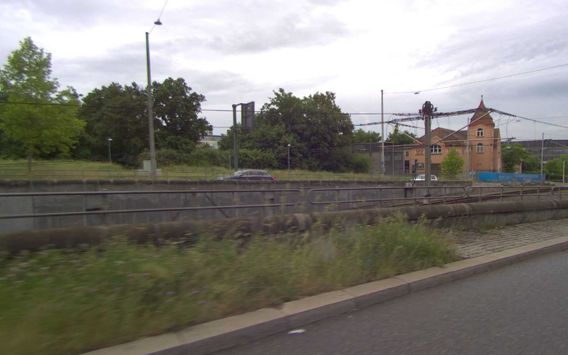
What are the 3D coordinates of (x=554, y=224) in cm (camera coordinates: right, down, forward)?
(748, 125, 875)

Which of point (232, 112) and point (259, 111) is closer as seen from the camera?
point (232, 112)

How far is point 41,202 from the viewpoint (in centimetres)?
1460

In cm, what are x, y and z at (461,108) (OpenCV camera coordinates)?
(1054, -396, 1895)

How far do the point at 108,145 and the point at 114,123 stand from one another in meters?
3.02

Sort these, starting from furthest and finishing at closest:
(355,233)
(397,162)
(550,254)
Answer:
(397,162)
(550,254)
(355,233)

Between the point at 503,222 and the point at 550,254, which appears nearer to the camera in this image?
the point at 550,254

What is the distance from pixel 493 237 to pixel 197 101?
149 ft

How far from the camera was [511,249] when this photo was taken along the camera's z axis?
5.80 meters

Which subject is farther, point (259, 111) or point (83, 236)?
point (259, 111)

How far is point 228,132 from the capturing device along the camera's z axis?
61.7 m

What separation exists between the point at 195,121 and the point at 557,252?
153 ft

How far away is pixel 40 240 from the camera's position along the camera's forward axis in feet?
48.1

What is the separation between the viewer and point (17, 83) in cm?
2569

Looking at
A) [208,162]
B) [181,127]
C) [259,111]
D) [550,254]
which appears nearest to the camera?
[550,254]

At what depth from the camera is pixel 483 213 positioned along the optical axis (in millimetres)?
8001

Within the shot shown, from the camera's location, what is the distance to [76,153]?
40699 millimetres

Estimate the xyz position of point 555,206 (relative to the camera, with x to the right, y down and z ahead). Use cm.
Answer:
(896, 93, 1046)

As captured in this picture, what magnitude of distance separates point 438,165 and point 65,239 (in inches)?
2936

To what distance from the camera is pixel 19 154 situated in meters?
37.6

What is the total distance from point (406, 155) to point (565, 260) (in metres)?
77.3

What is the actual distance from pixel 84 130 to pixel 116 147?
21.0 feet

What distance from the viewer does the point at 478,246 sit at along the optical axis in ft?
19.6
